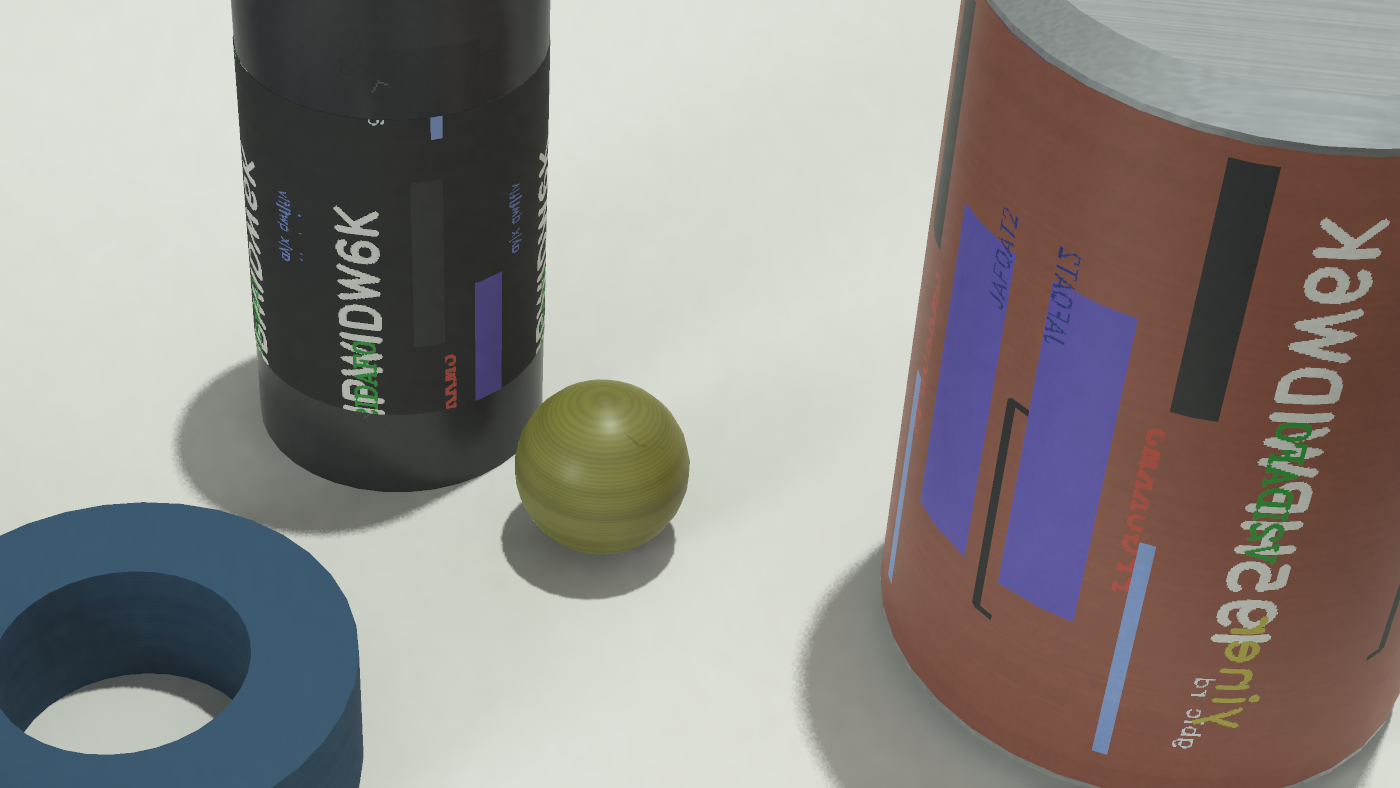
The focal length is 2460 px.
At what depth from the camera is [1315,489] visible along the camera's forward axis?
0.286 meters

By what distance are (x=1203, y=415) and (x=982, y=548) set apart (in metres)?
0.041

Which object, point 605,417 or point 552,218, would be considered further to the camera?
point 552,218

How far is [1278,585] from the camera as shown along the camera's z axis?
0.969 feet

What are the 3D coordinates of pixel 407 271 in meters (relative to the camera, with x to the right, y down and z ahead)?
(-0.040, -0.017, 0.339)

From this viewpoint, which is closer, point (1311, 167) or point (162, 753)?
point (1311, 167)

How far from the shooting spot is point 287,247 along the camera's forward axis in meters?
0.341

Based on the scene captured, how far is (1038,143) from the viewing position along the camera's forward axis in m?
0.273

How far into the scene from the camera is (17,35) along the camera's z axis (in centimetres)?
45.6

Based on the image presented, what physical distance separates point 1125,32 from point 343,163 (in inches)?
4.46

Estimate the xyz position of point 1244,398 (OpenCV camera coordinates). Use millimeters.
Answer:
(61, 1, 277)

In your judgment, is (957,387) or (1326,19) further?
(957,387)

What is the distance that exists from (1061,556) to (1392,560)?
0.133 ft

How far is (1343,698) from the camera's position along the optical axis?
31.5cm

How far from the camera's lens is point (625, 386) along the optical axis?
349 millimetres

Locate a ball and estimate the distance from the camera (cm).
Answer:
(602, 466), 34.0 cm

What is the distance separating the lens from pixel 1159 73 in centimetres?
26.0

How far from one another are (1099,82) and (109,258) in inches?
7.85
